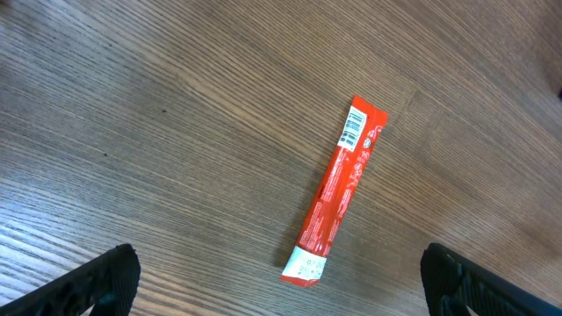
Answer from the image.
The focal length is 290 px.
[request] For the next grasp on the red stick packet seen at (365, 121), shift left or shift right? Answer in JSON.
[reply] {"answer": "right"}
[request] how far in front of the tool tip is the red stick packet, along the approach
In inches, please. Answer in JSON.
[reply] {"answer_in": 5.8}
